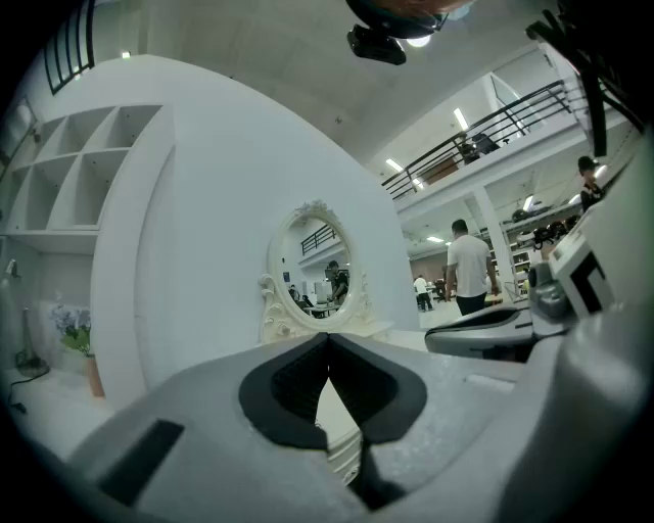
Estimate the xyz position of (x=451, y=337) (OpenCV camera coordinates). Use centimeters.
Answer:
(10.2, 6.4, 9.9)

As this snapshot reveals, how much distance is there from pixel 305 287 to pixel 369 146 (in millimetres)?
5450

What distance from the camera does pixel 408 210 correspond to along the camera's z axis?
11.651 ft

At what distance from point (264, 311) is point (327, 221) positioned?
628 mm

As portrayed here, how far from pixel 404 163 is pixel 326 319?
18.201 ft

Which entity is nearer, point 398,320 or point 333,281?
point 333,281

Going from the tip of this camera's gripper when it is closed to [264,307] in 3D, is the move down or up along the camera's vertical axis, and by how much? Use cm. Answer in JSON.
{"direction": "down", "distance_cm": 16.2}

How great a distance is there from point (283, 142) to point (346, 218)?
0.718 meters

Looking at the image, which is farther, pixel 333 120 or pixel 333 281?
pixel 333 120

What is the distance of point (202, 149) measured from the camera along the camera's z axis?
60.1 centimetres

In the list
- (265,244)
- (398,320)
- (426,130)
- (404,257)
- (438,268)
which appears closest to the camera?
(265,244)

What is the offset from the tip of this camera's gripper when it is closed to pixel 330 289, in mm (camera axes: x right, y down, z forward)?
(10, 121, 783)

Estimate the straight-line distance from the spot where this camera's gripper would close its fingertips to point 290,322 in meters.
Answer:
0.622

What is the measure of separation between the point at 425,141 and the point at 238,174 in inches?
214.80

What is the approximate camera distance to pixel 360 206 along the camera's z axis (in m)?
1.203

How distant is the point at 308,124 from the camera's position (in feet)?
3.750

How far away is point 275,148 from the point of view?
868mm

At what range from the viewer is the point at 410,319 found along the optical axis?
4.070 feet

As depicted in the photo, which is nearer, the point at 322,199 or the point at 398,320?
the point at 322,199

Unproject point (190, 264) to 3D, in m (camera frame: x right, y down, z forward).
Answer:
(-0.567, 0.017, 0.516)

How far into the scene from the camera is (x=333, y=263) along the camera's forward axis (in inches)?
37.59

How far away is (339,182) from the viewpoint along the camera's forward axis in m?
1.137

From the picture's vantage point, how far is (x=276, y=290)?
65.2 cm

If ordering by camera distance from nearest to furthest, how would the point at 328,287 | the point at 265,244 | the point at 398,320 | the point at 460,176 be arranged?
the point at 265,244 < the point at 328,287 < the point at 398,320 < the point at 460,176

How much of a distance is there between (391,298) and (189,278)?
1.268 meters

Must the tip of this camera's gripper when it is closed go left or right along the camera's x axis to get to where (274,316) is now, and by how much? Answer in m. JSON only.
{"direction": "left", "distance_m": 0.240}

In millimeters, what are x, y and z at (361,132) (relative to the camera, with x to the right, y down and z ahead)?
(1061, -4040, 3991)
